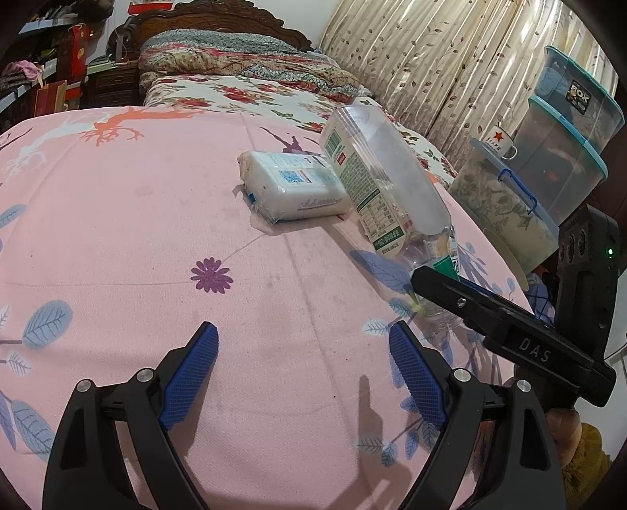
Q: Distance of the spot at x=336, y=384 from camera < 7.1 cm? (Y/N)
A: N.
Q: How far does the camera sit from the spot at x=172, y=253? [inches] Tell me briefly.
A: The camera is separated from the spot at x=172, y=253 by 5.5 in.
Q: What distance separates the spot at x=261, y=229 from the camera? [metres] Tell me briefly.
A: Measured from the camera, the spot at x=261, y=229 is 0.186 m away.
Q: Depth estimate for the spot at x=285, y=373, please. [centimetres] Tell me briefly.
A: The spot at x=285, y=373 is at a depth of 12.1 cm.
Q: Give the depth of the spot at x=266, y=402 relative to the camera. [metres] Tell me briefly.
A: Seen from the camera, the spot at x=266, y=402 lies at a depth of 0.106 m.
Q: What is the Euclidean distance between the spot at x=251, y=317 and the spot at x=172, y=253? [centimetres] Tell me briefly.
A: The spot at x=251, y=317 and the spot at x=172, y=253 are 6.7 cm apart.
